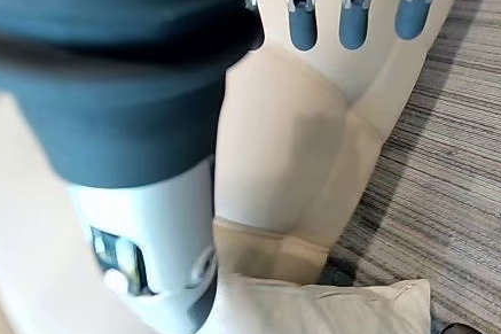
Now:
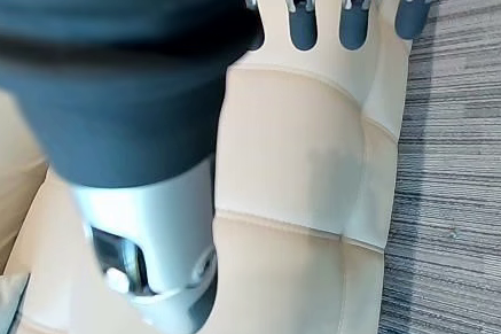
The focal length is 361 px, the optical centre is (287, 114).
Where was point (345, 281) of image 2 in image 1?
[338, 146]
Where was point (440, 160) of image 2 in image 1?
[463, 84]
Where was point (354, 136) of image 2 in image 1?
[389, 15]
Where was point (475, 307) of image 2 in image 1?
[450, 218]
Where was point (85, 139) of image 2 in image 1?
on the gripper
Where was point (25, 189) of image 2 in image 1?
hidden
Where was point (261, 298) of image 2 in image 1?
[260, 119]
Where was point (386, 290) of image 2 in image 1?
[370, 189]
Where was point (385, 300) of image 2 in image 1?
[366, 196]
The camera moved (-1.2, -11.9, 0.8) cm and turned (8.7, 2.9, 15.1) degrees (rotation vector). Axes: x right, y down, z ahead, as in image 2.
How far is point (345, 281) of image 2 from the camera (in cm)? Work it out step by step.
In image 1: (338, 146)
Lens distortion: small
With the camera's turn undone = (338, 146) rotated by (-8.7, -2.9, -15.1) degrees = (335, 189)
Shift in y = 189 - 281 = -92 px
Pixels from centre = 189 - 114 = 75 px
Depth = (focal length * move down - pixels from centre * move ahead) / shift = (361 * (-11.9) - 75 * 0.8) / (-92) = (-4295.9 - 60) / (-92) = -4355.9 / (-92) = 47.3 cm
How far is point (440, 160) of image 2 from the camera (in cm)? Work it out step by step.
In image 1: (463, 84)
Lens distortion: small
With the camera's turn undone = (463, 84) rotated by (-8.7, -2.9, -15.1) degrees = (433, 97)
Shift in y = 97 - 160 = -63 px
Pixels from centre = 97 - 114 = -17 px
Depth = (focal length * move down - pixels from centre * move ahead) / shift = (361 * (-11.9) - (-17) * 0.8) / (-63) = (-4295.9 - (-13.6)) / (-63) = -4282.3 / (-63) = 68.0 cm
